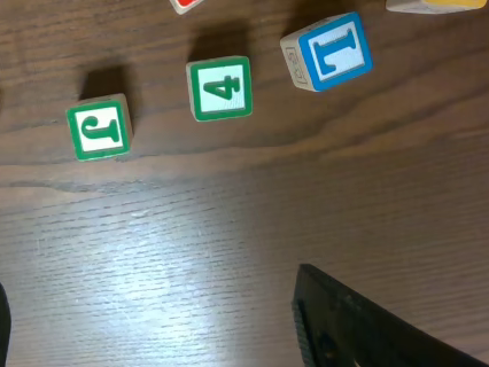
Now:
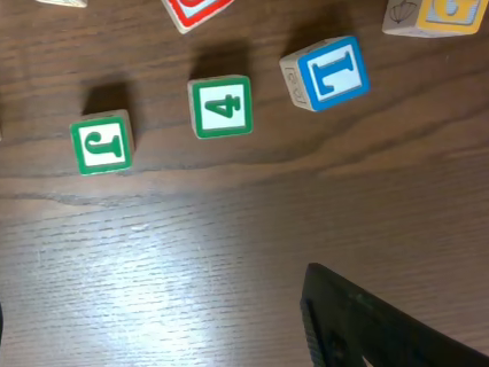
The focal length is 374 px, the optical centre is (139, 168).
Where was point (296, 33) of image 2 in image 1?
[297, 12]
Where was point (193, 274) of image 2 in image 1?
[194, 260]
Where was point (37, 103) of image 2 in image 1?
[32, 89]
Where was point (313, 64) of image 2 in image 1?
[315, 43]
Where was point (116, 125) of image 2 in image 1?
[113, 109]
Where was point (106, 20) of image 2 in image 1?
[101, 1]
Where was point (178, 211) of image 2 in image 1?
[178, 197]
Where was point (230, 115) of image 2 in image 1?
[229, 96]
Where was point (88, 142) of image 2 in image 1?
[85, 127]
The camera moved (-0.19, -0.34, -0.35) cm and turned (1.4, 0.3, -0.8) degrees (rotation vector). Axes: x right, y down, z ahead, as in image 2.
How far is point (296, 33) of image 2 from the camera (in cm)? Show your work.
In image 1: (297, 12)
Lens distortion: small
Corrected for the turn = (297, 12) rotated by (-1.4, -0.3, 0.8) degrees = (295, 25)
Disparity in y = 25 − 33 = -8 px, too small to triangulate
Estimated depth ≈ 21.1 cm
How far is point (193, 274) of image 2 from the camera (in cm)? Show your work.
In image 1: (194, 260)
Lens distortion: small
Corrected for the turn = (194, 260) rotated by (-1.4, -0.3, 0.8) degrees = (191, 270)
Disparity in y = 270 − 274 = -4 px, too small to triangulate
Estimated depth ≈ 25.6 cm
